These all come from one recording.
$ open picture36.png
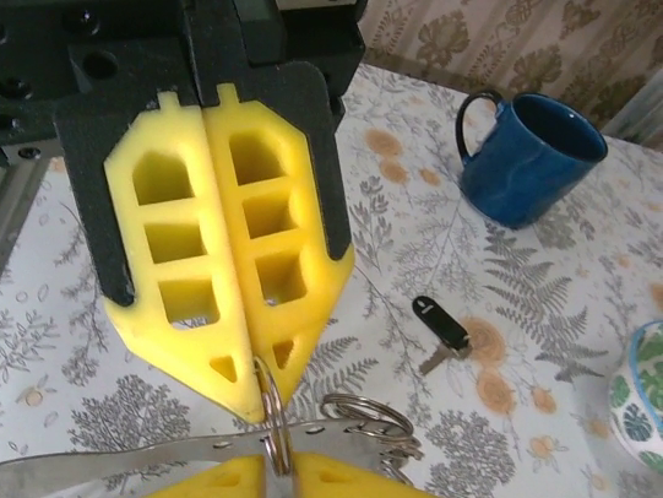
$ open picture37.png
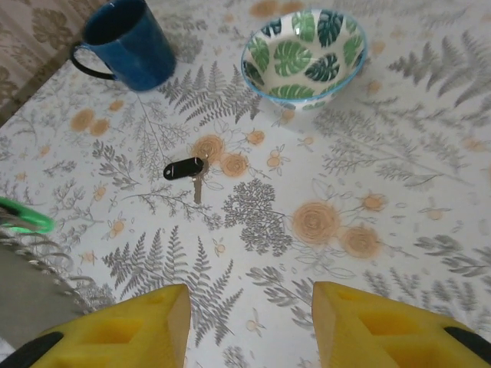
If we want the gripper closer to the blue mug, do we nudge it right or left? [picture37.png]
left
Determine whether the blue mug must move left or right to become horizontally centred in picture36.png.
left
